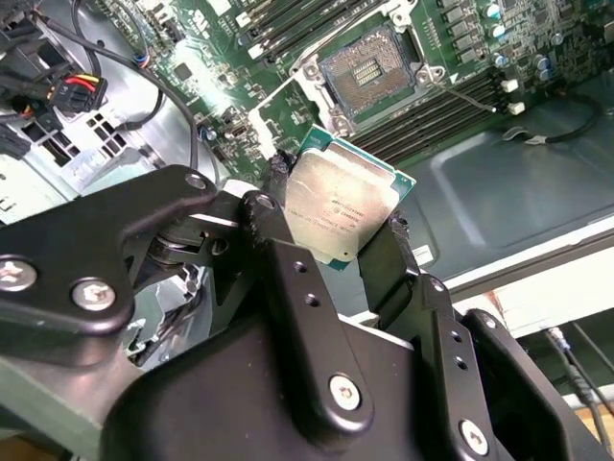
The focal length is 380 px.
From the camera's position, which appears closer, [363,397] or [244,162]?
[363,397]

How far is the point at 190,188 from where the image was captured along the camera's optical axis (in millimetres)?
100

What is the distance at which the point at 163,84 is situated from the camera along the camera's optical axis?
291 millimetres

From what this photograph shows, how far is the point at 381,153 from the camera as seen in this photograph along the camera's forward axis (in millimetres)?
324

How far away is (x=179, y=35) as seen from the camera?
0.275 meters

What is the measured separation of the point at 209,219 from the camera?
0.342ft

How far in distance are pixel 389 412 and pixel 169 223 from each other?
0.065 meters

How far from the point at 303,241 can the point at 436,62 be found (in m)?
0.207

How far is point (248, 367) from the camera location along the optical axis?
0.067 metres

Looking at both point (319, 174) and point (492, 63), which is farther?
point (492, 63)

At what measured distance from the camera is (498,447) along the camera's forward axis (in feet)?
0.234

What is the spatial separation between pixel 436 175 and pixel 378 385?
261 mm

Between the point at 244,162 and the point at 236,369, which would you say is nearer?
the point at 236,369

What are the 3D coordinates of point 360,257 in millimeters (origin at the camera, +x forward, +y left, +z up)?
(158, -23, -12)

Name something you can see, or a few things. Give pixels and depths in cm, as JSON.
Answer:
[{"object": "green motherboard", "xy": [207, 59], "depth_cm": 28.5}, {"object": "thin locking lever", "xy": [471, 98], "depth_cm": 29.6}, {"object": "cpu", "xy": [341, 203], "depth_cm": 14.5}]

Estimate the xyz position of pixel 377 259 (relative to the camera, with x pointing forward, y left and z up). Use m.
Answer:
(0.146, -0.028, -0.012)

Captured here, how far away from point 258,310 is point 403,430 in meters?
0.037

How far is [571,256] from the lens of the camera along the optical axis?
0.197 m
